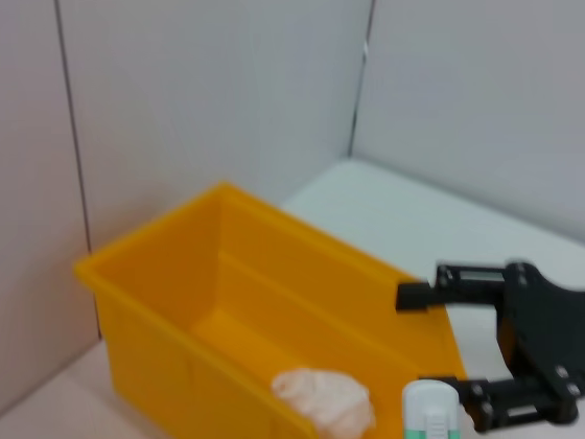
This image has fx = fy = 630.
Query: Which is at less depth: pixel (x=82, y=232) or pixel (x=234, y=89)?
Result: Pixel (x=82, y=232)
Query: distance from camera to pixel (x=482, y=25)? Give it in inches.
Result: 25.0 inches
Query: Estimate how far from the lens pixel (x=555, y=355) is. Give it in inches.
Result: 12.3 inches
Query: Would you say pixel (x=82, y=435) sits under 39 inches away from the camera? True or false?
Result: True
Query: What is the depth value of pixel (x=37, y=399)? Give it in inches.
Result: 17.7 inches
